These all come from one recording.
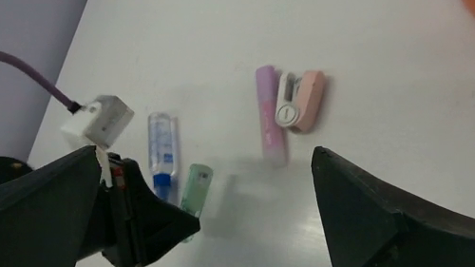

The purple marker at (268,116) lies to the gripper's right.
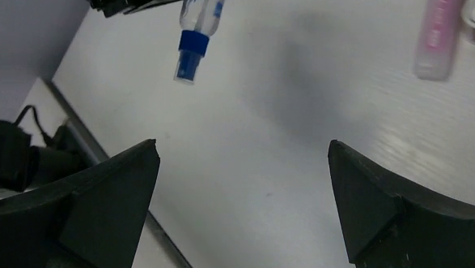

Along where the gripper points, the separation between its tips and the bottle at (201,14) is 130 millimetres.
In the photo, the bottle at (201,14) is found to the left of the gripper.
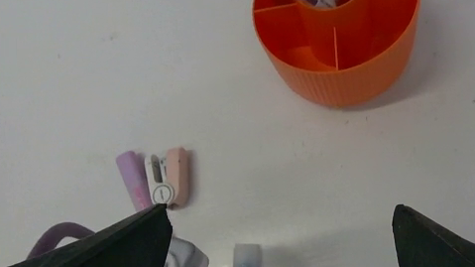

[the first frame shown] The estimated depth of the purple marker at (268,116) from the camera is 402 millimetres.
